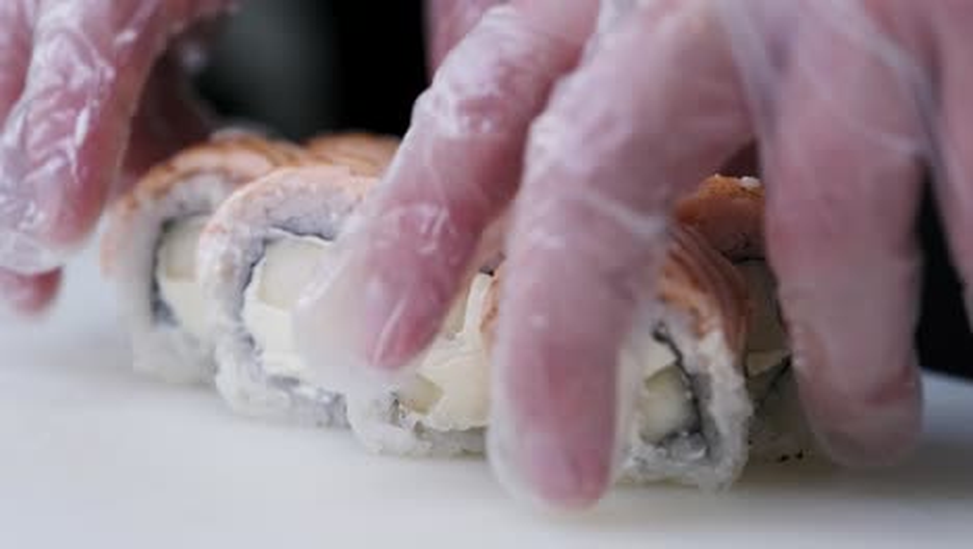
Query: How far back from the lens is the row of sushi rolls at pixel (290, 225)?
Result: about 364 mm
Query: Need the closer of the spot at pixel (676, 65) and the spot at pixel (229, 267) to the camera.
Result: the spot at pixel (676, 65)
Query: If you measured from the camera, would the spot at pixel (610, 238) or the spot at pixel (741, 181) be closer?
Result: the spot at pixel (610, 238)
Query: How far is the spot at pixel (229, 267) away from the row of sushi rolls at pixel (290, 225)?
Result: about 12 mm
Query: How far is the spot at pixel (676, 65) away from the spot at pixel (741, 181)?
Result: about 58 mm
